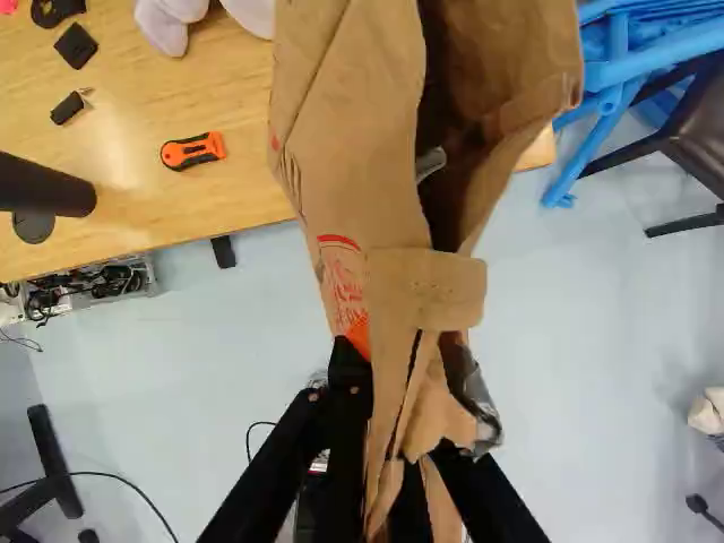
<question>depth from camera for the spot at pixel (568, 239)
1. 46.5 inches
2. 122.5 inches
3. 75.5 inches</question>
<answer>1</answer>
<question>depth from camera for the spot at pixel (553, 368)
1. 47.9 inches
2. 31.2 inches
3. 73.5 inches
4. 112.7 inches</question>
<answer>1</answer>
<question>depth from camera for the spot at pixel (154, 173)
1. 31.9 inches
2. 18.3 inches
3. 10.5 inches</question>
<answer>2</answer>
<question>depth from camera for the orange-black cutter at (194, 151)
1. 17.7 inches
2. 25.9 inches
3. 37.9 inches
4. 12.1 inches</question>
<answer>1</answer>
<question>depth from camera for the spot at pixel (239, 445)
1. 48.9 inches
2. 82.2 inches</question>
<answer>1</answer>
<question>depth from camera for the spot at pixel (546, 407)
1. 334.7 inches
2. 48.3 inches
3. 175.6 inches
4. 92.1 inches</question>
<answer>2</answer>
